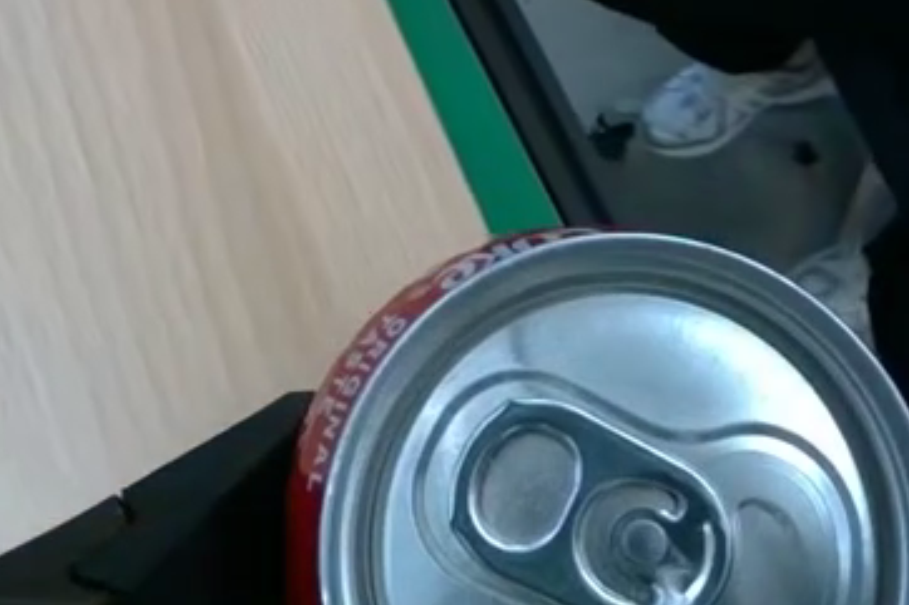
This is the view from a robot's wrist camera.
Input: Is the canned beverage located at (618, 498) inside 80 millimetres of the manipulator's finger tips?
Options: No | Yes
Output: Yes
